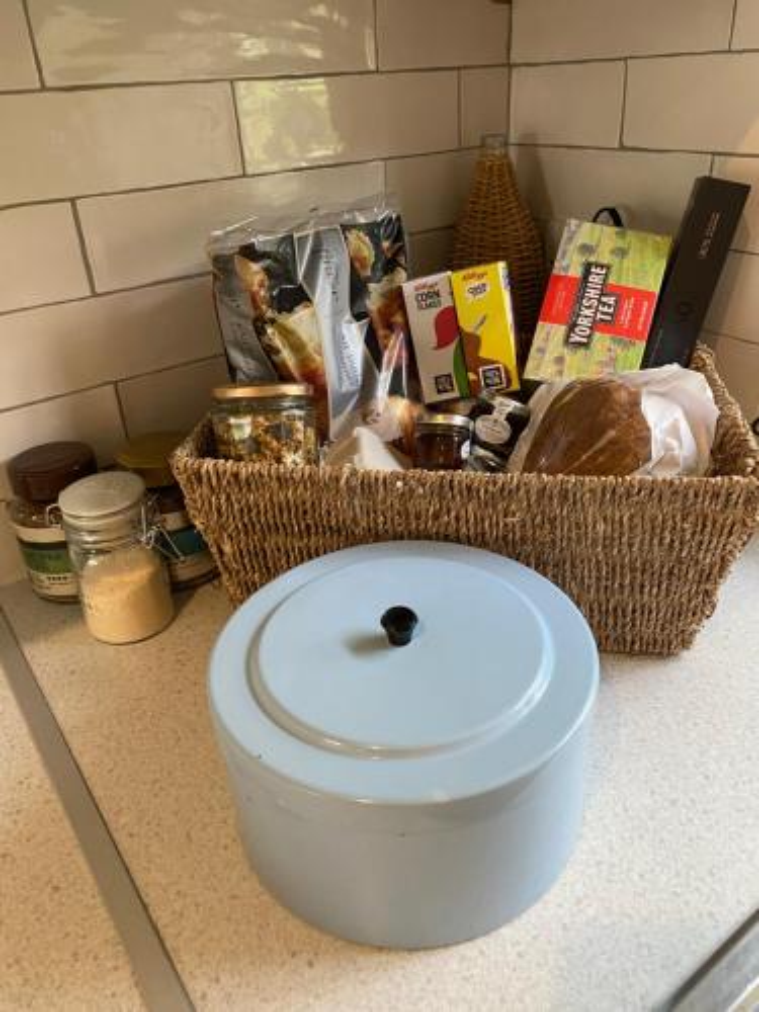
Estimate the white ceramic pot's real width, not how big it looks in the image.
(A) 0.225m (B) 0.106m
A

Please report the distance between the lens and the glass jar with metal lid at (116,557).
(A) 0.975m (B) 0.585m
A

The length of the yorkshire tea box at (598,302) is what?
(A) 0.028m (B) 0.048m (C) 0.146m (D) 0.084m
C

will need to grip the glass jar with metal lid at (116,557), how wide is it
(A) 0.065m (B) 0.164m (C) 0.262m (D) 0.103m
A

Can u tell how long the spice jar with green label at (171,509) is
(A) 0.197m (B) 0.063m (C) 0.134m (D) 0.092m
C

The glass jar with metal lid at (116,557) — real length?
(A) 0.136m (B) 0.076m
A

